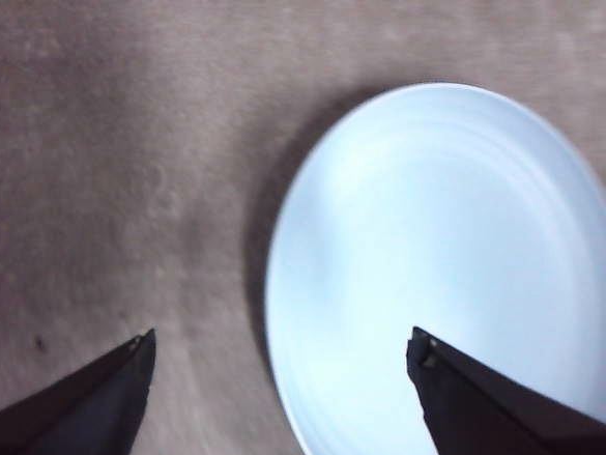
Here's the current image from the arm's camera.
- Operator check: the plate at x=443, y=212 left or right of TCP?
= right
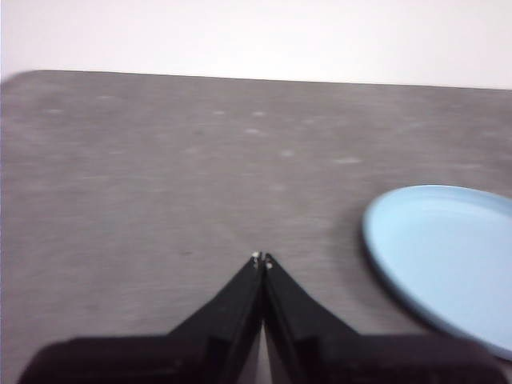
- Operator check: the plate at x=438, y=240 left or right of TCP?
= right
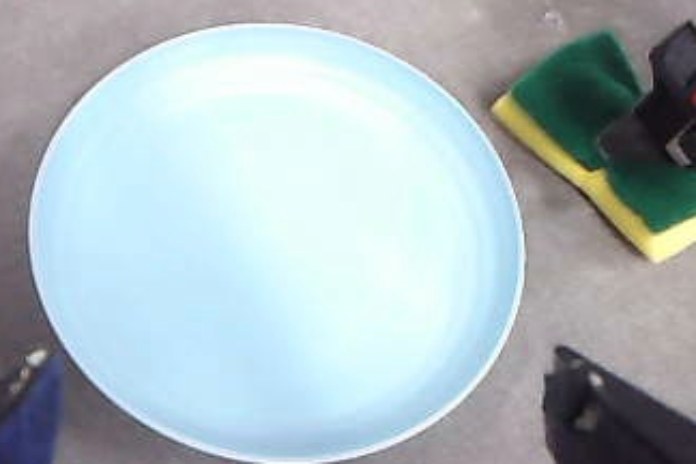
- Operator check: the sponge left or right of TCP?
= right
